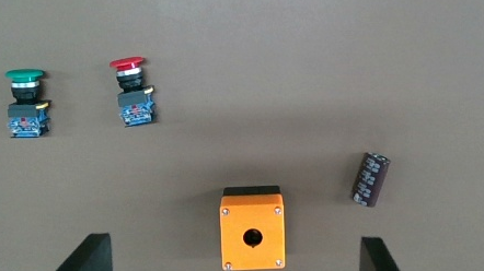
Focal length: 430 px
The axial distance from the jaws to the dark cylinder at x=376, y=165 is 34.1 centimetres.
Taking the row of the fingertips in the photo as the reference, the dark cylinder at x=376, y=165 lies above it.
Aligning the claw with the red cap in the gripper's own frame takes 15.0 centimetres left and 5.5 centimetres up.
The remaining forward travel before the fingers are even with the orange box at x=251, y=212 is 30.3 centimetres.
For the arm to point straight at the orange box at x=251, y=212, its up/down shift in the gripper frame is 11.0 centimetres down.
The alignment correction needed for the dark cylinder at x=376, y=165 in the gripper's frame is 14.5 centimetres right and 6.8 centimetres down.
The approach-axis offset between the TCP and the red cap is 32.6 centimetres.
